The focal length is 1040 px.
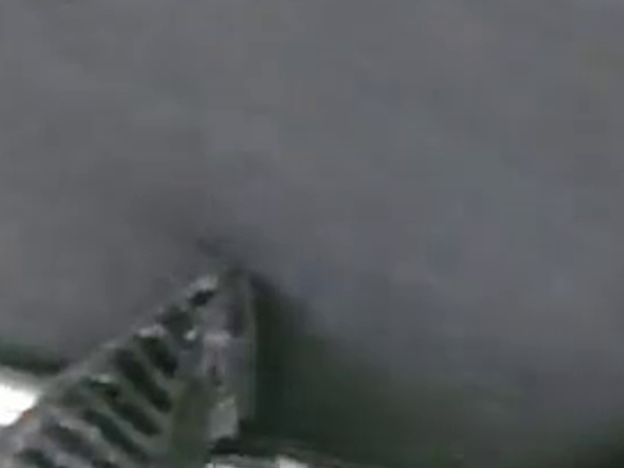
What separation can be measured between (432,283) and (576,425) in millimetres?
25

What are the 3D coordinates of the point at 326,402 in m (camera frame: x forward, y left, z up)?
(0.120, -0.002, -0.019)

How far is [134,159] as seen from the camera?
0.350 feet

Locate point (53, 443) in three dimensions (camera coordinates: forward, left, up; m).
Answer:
(0.094, 0.023, -0.018)

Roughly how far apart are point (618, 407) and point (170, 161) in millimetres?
58

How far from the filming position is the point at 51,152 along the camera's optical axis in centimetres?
10.7

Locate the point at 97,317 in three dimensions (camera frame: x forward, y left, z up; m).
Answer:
(0.115, 0.023, -0.009)

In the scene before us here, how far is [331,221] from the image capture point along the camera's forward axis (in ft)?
0.360

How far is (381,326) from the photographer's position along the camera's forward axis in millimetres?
115

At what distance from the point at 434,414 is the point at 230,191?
0.117 ft

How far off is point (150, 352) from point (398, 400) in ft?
0.103

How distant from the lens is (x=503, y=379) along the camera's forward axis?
0.387 feet

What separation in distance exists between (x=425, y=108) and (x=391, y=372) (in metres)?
0.032

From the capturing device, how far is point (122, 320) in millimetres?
116

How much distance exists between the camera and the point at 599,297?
11.3 cm

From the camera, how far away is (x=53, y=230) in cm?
11.1

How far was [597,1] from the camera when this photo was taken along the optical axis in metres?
0.099
